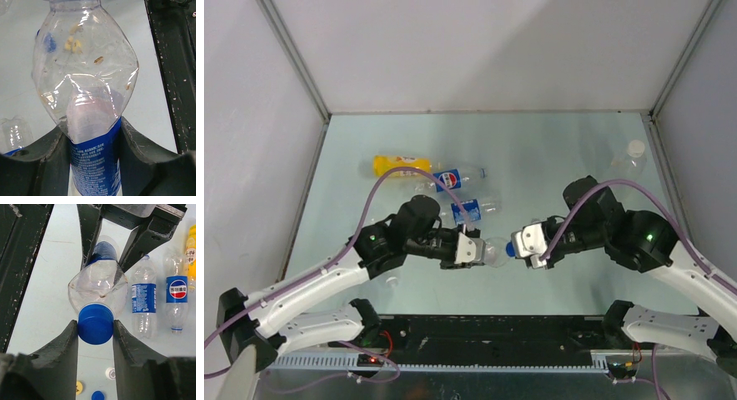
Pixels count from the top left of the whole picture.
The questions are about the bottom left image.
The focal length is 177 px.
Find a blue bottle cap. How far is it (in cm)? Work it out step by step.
Position in the image: (96, 324)
Edges: (94, 344), (96, 303)
Span in the image = √((96 - 94)² + (344 - 303)²) = 41 px
Actual span ≈ 3.2 cm
Distance = focal length × actual span / span in the image = 177 × 3.2 / 41 = 13.8 cm
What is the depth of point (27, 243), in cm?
38.8
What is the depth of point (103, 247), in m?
0.232
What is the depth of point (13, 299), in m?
0.369
